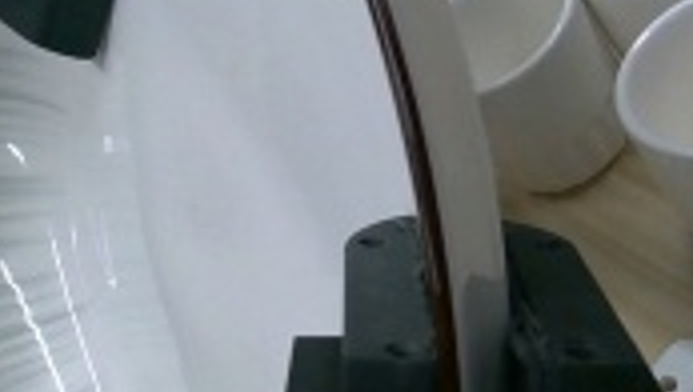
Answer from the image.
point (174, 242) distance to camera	7.5 inches
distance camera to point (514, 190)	13.8 inches
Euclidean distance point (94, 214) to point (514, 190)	7.6 inches
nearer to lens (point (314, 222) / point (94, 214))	Point (314, 222)
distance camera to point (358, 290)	3.5 inches
